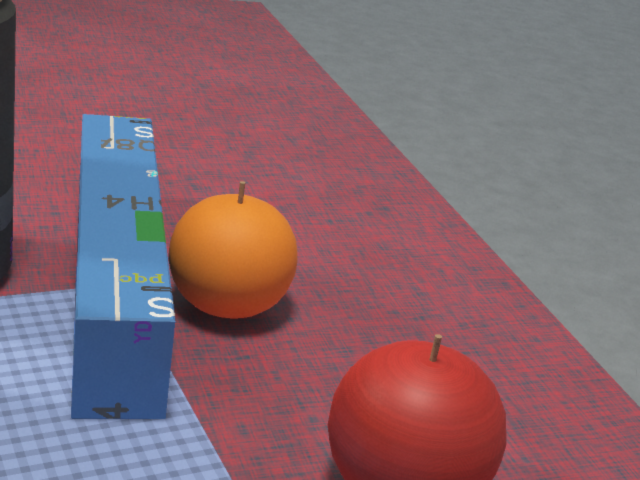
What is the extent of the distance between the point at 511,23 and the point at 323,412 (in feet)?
14.247

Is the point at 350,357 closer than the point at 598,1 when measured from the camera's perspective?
Yes

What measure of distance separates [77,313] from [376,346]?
15.5 centimetres

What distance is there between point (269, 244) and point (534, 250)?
219.4 centimetres

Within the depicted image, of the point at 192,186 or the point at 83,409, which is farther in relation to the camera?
the point at 192,186

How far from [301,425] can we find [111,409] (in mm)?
77

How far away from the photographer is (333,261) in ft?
1.812

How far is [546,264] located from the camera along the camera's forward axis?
2524 mm

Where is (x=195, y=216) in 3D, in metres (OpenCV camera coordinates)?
(-0.056, -0.011, 0.467)

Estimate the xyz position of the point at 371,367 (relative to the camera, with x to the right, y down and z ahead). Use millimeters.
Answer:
(18, 45, 370)

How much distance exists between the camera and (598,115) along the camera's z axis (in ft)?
11.834

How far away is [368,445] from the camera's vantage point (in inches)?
14.06

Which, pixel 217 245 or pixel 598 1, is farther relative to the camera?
pixel 598 1

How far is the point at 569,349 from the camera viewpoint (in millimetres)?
508

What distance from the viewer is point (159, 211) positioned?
1.534ft

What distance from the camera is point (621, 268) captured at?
256.6 cm

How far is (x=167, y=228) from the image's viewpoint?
1.828ft

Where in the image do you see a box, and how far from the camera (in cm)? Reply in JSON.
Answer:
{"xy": [121, 276], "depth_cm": 41.3}
